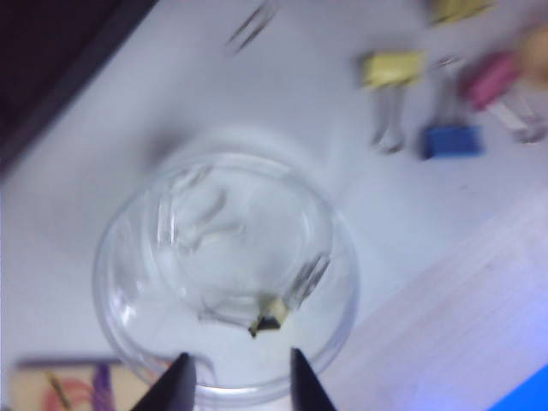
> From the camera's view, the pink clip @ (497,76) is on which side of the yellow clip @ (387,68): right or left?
right
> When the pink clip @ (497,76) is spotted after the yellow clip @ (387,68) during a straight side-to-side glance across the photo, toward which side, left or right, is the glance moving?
right
